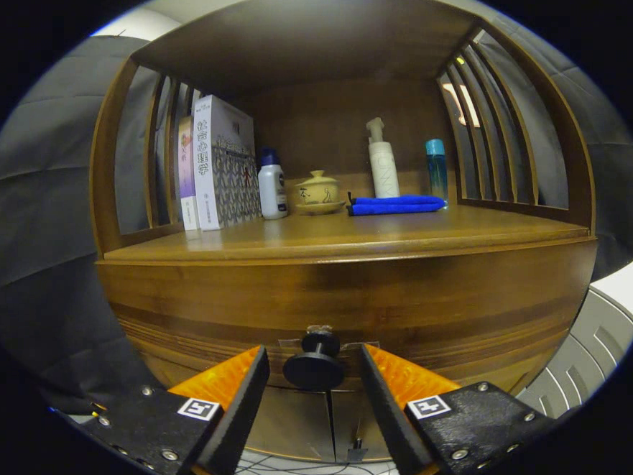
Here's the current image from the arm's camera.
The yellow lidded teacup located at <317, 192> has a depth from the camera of 35.7 centimeters.
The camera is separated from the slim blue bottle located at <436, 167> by 35.1 centimeters.
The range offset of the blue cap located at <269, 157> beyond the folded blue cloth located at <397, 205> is 5.2 centimeters.
